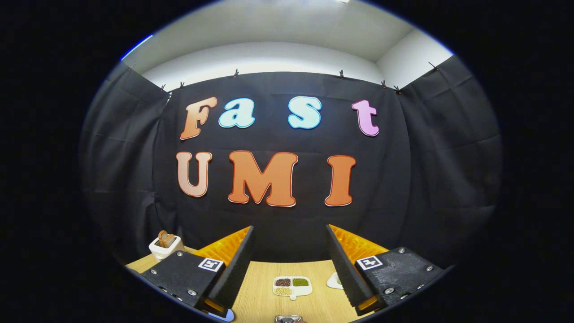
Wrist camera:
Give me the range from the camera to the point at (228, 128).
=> 68 cm
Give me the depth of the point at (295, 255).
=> 67 cm
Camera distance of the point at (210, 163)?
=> 68 cm
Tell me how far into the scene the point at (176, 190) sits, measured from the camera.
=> 71 cm
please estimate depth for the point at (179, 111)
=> 69 cm
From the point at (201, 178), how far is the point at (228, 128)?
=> 34 cm
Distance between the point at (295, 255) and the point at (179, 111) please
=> 123 cm
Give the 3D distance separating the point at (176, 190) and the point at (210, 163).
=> 36 cm
